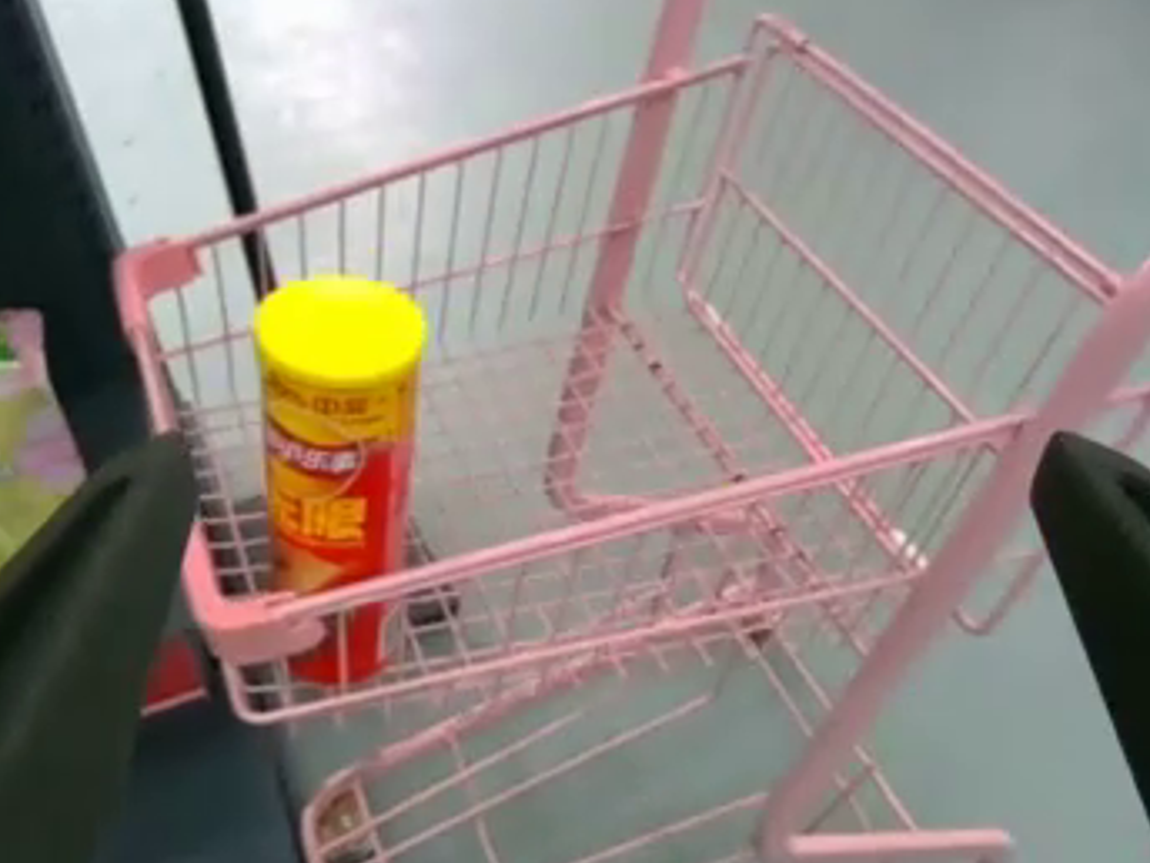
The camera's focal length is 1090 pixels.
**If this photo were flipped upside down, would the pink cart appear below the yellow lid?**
no

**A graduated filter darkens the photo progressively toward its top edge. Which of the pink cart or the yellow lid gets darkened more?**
the yellow lid

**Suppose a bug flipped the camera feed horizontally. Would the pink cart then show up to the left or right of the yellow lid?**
left

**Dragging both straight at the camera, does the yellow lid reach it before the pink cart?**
yes

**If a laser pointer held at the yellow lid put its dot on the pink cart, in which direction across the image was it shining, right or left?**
right

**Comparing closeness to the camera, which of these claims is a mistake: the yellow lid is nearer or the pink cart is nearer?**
the pink cart is nearer

